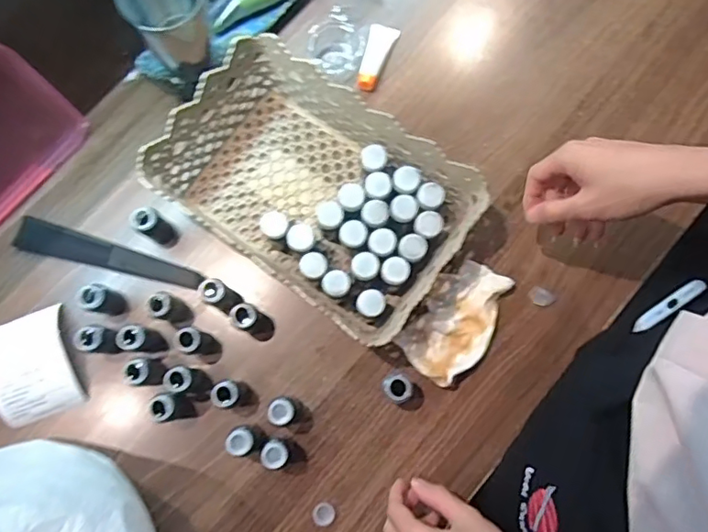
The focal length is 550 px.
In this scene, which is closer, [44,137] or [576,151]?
[576,151]

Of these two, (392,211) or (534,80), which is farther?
(534,80)

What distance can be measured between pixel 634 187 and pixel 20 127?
588 mm

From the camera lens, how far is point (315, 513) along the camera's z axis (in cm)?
54.2

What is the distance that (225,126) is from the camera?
1.999ft

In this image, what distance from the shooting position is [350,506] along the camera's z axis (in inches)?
21.54

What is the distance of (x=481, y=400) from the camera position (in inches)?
22.37

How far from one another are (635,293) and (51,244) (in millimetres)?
629

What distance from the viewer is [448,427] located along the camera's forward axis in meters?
0.562

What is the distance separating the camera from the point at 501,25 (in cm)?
65.1

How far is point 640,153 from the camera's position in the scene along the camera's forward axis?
16.58 inches

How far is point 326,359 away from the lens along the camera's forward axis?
0.580 m

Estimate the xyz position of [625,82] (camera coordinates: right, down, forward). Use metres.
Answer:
(0.316, -0.214, 0.640)

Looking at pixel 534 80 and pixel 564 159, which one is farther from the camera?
pixel 534 80

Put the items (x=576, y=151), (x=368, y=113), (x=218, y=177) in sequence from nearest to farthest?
1. (x=576, y=151)
2. (x=368, y=113)
3. (x=218, y=177)

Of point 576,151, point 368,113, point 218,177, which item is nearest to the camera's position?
point 576,151

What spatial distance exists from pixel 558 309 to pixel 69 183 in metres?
0.559

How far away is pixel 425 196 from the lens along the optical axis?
0.552 metres

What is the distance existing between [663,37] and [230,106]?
512 mm

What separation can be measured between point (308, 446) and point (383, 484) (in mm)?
85

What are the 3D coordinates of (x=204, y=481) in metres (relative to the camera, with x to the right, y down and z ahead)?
(-0.151, 0.218, 0.556)

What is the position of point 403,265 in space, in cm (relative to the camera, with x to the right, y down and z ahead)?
(4.8, 0.0, 53.4)

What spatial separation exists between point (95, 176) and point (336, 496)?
0.440 meters
